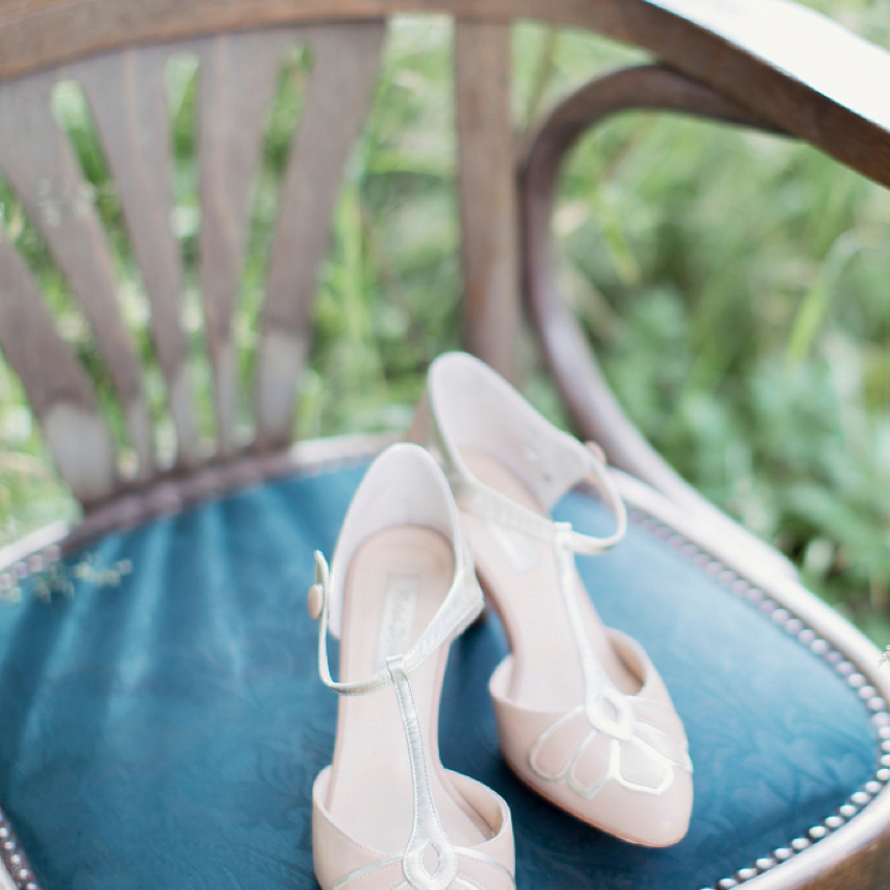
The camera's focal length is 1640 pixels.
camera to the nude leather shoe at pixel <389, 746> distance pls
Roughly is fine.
0.66m.

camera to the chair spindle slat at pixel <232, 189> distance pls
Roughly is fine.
0.80m.

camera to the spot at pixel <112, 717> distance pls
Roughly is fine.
0.67m.

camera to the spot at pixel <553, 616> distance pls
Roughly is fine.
0.71m.

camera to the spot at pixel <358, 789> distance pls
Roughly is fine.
0.64m.

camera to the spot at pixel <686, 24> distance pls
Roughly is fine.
0.72m.

